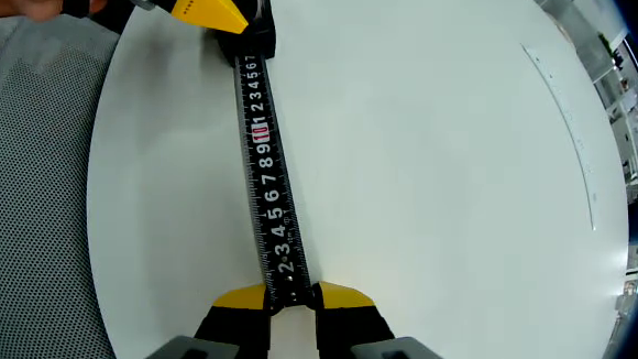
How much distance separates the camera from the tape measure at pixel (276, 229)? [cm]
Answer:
11.9 cm
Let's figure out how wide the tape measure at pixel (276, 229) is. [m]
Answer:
0.023 m
